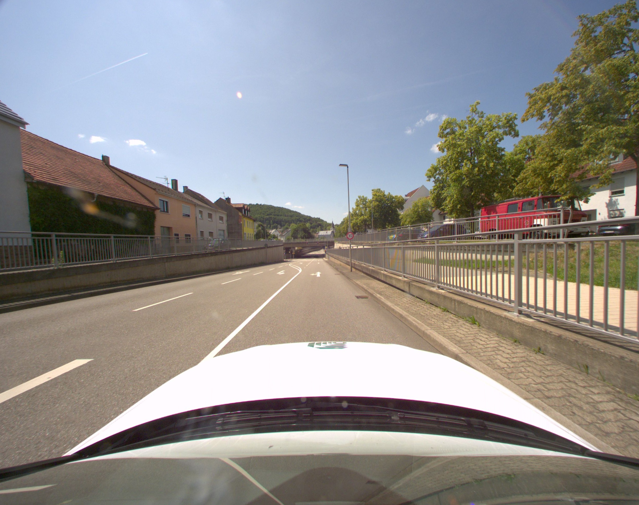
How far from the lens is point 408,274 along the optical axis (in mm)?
8141

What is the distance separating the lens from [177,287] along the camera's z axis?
38.5ft

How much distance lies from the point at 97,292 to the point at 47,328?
17.7ft

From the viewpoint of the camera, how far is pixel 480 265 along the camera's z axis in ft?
14.6

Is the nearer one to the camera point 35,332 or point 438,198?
point 35,332

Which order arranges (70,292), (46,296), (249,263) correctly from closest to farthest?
1. (46,296)
2. (70,292)
3. (249,263)

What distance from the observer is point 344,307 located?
6.70m

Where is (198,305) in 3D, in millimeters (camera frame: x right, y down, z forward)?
(-3886, 1667, 7383)

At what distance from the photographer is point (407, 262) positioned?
8.08 metres

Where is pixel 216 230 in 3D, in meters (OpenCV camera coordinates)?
(-18.38, -3.48, 40.72)

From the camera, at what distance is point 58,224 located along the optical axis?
14.6 meters

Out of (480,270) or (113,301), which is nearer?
(480,270)

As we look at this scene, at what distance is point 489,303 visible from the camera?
4488 mm

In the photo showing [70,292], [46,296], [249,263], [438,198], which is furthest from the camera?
[249,263]

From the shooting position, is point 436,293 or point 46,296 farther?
point 46,296

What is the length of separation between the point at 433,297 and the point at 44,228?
20971mm

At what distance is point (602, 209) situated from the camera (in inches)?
889

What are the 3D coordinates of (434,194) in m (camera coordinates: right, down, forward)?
(9.09, -4.58, 19.60)

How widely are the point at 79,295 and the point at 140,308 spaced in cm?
378

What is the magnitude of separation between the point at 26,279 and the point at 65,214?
10.3 m

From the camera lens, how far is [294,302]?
765 centimetres

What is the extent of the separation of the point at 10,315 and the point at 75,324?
3.05 m

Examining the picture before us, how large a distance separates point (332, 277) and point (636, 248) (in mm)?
13932
